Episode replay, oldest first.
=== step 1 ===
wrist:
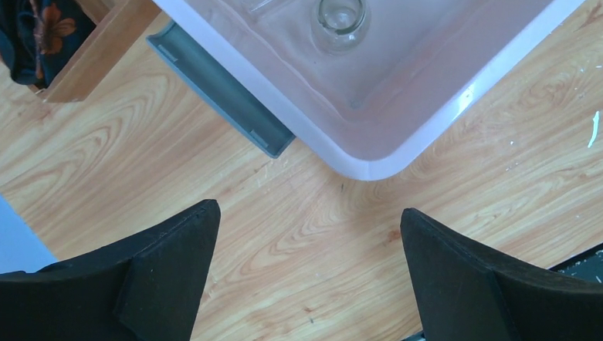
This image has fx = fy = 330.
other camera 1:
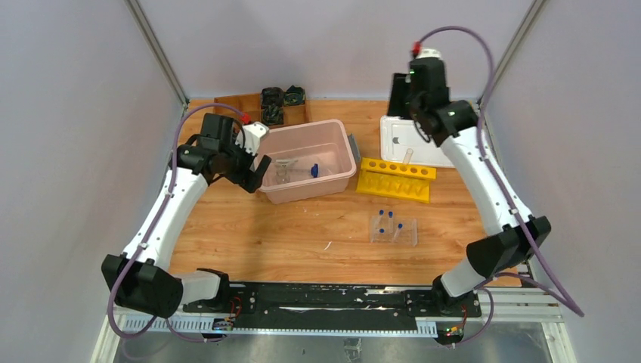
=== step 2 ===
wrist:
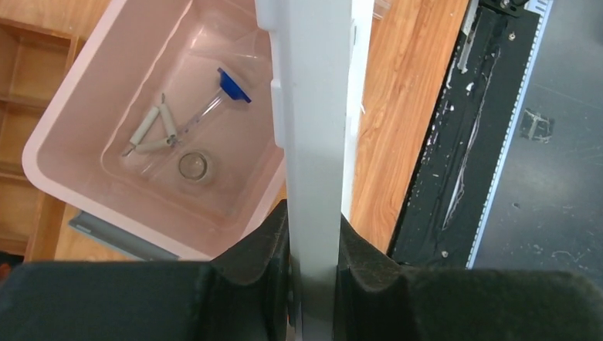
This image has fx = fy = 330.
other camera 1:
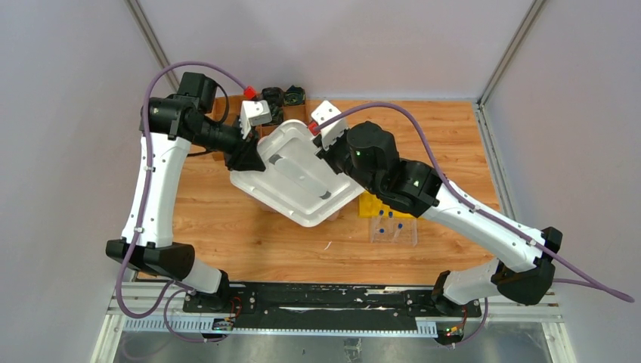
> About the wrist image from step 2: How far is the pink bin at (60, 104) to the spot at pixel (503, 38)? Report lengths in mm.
Roughly 581mm.
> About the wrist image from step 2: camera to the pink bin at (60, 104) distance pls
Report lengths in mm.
Roughly 295mm.
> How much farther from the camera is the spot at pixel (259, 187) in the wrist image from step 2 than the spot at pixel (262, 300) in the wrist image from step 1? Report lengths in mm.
65mm.
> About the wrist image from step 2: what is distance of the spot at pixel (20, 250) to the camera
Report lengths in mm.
Roughly 389mm.
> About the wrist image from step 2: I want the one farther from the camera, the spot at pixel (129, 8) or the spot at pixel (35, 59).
The spot at pixel (35, 59).
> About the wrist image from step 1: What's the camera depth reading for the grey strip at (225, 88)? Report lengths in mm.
Roughly 200mm.
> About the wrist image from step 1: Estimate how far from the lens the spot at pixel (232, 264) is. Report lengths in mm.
Roughly 371mm.
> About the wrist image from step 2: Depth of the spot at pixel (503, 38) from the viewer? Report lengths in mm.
Roughly 501mm.
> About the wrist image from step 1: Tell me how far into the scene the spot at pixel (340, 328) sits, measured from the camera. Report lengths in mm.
Roughly 376mm.
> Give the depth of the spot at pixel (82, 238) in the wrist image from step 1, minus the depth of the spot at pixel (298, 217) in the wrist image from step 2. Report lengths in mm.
296mm.
